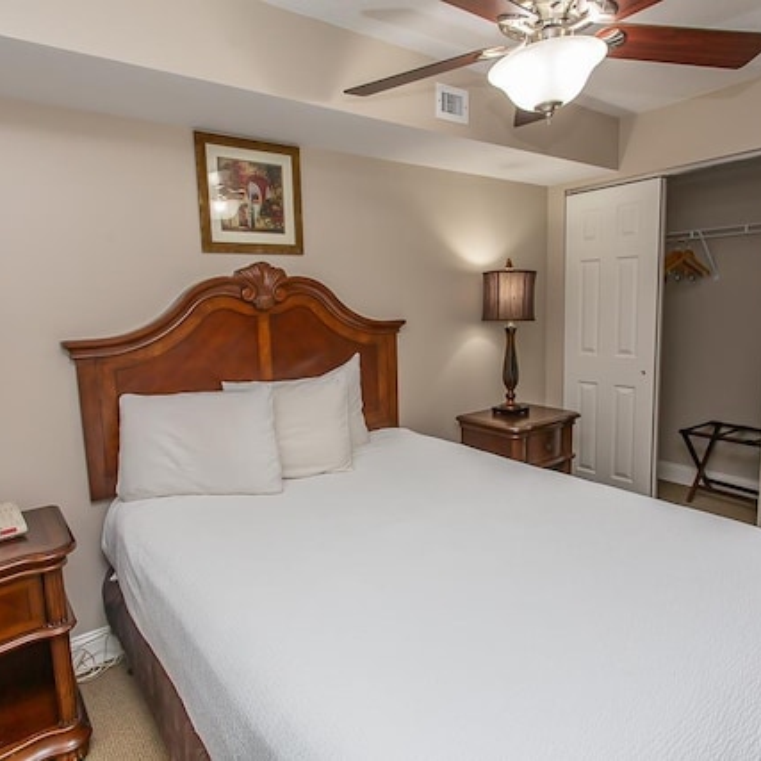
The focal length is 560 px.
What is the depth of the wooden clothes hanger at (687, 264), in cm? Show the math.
Edge pixels: (664, 270), (710, 270)
Actual size ≈ 32.2 cm
Size in the image = 710 - 664 = 46 px
Depth = focal length × actual size / size in the image = 560 × 32.2 / 46 = 392.0 cm
